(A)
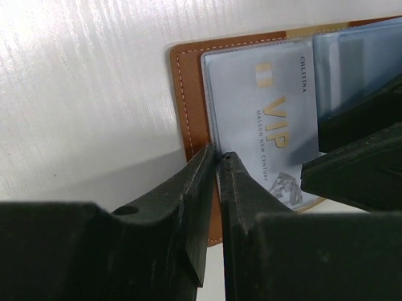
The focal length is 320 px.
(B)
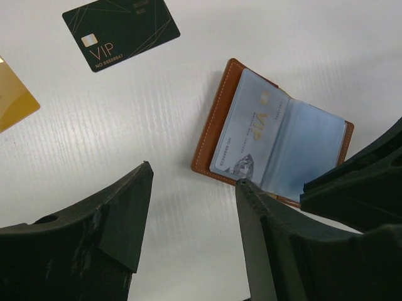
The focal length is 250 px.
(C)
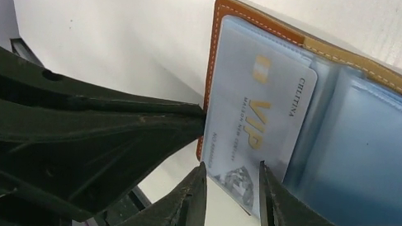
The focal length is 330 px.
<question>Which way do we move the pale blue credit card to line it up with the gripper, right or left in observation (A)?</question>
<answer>left</answer>
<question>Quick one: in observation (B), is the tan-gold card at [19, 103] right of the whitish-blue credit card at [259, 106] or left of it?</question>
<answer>left</answer>
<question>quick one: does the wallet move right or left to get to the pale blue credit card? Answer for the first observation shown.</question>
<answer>right</answer>
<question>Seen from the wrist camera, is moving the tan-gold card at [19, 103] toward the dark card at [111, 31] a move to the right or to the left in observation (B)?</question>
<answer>right</answer>
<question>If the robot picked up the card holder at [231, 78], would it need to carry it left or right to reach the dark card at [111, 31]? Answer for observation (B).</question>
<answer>left</answer>
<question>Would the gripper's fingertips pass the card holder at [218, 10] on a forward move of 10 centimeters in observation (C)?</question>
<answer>Yes</answer>
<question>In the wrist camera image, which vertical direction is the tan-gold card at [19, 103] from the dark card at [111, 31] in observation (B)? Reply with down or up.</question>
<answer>down</answer>
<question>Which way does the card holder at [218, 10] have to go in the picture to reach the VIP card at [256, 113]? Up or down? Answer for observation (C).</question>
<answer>down</answer>
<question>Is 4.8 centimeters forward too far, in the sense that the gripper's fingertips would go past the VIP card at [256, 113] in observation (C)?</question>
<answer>Yes</answer>
